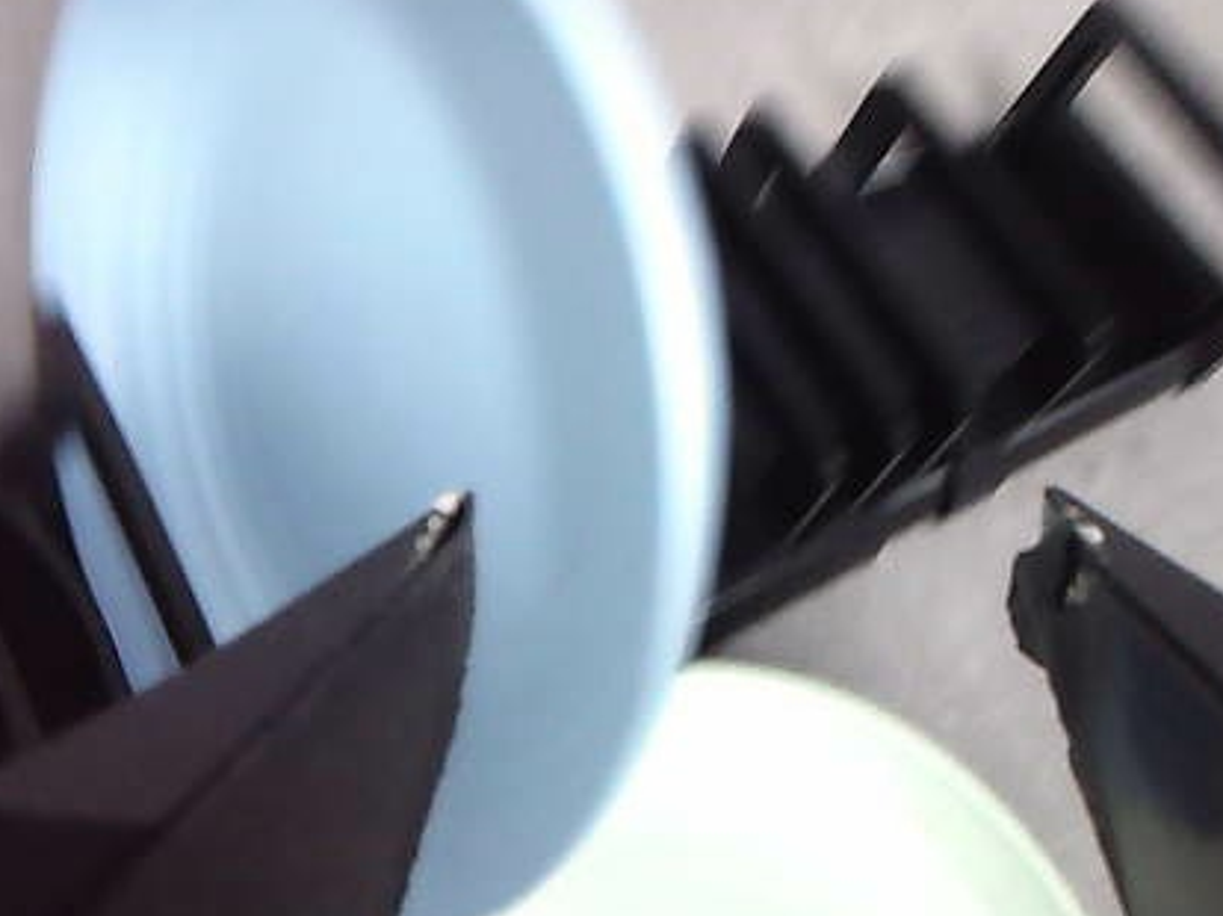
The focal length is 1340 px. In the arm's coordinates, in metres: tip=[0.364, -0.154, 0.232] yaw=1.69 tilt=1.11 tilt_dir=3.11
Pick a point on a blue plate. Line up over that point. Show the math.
Blue plate: pixel (355, 299)
Where the gripper would land: (561, 876)
Error right in the picture: about -0.053 m
Error up in the picture: about 0.114 m
Picture right, in the arm's axes = (cos(yaw), sin(yaw)) = (cos(1.69), sin(1.69)) = (-0.119, 0.993)
Picture up, in the arm's axes = (-sin(yaw), cos(yaw)) = (-0.993, -0.119)
Move = error right * picture right + error up * picture up = -0.053 * (-0.119, 0.993) + 0.114 * (-0.993, -0.119) = (-0.107, -0.066) m
Goal = tip + move = (0.364, -0.154) + (-0.107, -0.066) = (0.257, -0.220) m
Length of the move = sqrt((-0.107)^2 + (-0.066)^2) = 0.126 m
Lined up before the move (within 0.02 m)? 0.126 >= 0.02, so no
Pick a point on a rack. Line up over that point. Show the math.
Rack: pixel (1032, 270)
Where the gripper would land: (561, 876)
Error right in the picture: about 0.124 m
Error up in the picture: about 0.187 m
Picture right, in the arm's axes = (cos(yaw), sin(yaw)) = (cos(1.69), sin(1.69)) = (-0.119, 0.993)
Picture up, in the arm's axes = (-sin(yaw), cos(yaw)) = (-0.993, -0.119)
Move = error right * picture right + error up * picture up = 0.124 * (-0.119, 0.993) + 0.187 * (-0.993, -0.119) = (-0.200, 0.101) m
Goal = tip + move = (0.364, -0.154) + (-0.200, 0.101) = (0.164, -0.053) m
Length of the move = sqrt((-0.200)^2 + 0.101^2) = 0.224 m
Lined up before the move (within 0.02 m)? 0.224 >= 0.02, so no
